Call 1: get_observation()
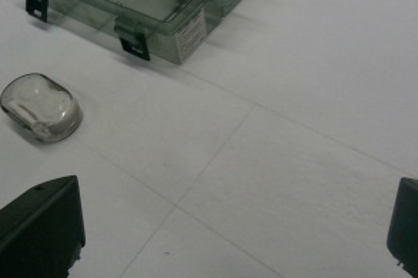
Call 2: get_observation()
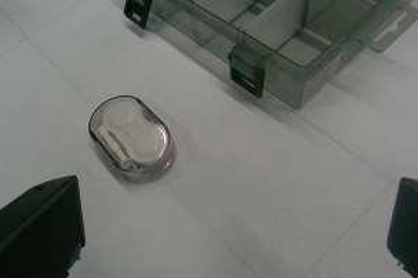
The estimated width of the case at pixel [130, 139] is 1.6 inches.
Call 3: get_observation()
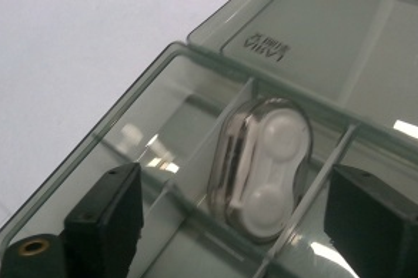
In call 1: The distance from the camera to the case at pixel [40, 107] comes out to 8.7 inches.
